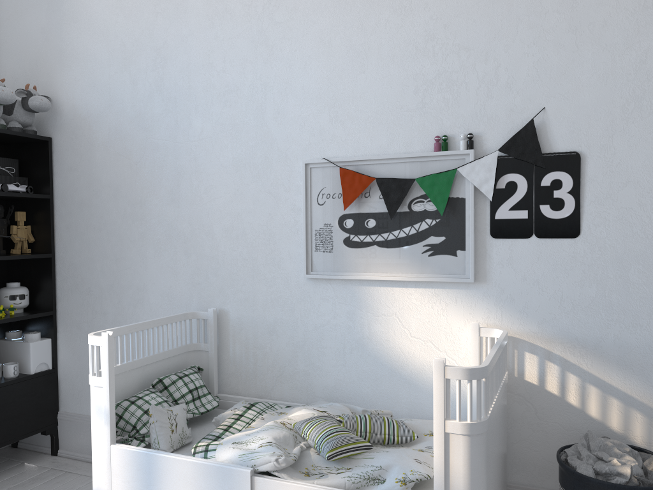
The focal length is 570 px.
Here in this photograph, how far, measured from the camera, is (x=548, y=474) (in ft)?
6.73

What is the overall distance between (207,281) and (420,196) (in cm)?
107

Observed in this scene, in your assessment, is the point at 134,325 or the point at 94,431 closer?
the point at 94,431

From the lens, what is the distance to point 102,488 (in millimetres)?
2004

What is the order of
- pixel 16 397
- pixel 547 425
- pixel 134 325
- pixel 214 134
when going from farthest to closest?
1. pixel 16 397
2. pixel 214 134
3. pixel 134 325
4. pixel 547 425

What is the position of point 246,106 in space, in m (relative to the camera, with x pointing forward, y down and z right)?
(2.49, -0.63, -0.35)

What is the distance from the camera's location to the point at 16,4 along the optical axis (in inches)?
119

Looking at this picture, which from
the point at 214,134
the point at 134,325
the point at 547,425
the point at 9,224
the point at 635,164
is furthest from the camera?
the point at 9,224

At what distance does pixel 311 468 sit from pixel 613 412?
1.07 metres

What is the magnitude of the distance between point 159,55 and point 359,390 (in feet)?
5.88

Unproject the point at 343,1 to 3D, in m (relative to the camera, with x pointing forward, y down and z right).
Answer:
(2.30, -1.01, 0.07)

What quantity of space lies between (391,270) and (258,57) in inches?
43.1

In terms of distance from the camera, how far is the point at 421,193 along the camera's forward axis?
2.17 metres

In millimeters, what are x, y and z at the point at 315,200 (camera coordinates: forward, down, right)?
(2352, -206, -46)

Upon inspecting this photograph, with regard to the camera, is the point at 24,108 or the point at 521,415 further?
the point at 24,108

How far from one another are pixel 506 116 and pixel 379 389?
1167 mm

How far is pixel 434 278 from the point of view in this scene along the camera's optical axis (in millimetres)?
2161

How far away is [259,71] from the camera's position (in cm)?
246

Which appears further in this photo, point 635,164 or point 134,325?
point 134,325

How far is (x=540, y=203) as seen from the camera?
6.63 feet

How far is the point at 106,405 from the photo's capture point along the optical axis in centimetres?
197

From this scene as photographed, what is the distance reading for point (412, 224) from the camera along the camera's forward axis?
2191 mm

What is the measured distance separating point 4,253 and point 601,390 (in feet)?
9.28
